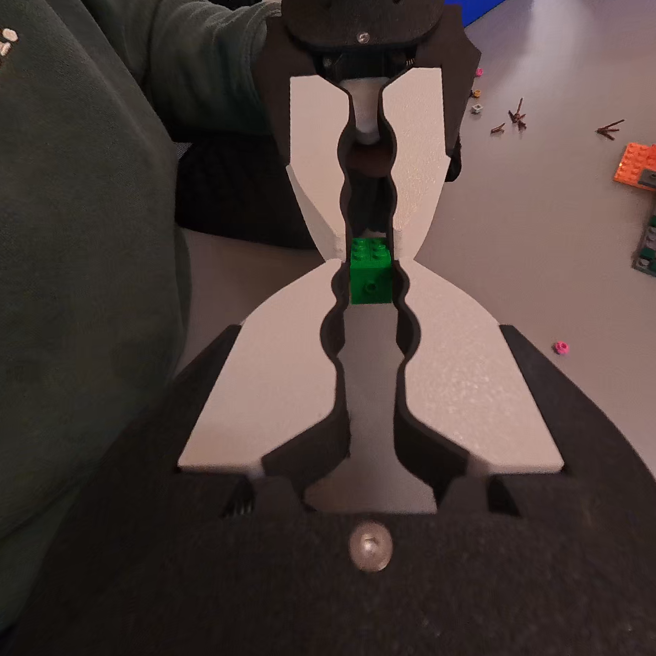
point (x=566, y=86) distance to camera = 32cm.
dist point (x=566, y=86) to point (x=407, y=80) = 30cm.
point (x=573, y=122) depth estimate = 29cm.
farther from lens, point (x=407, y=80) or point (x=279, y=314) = Point (x=407, y=80).
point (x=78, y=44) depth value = 21cm.
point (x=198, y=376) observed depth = 9cm.
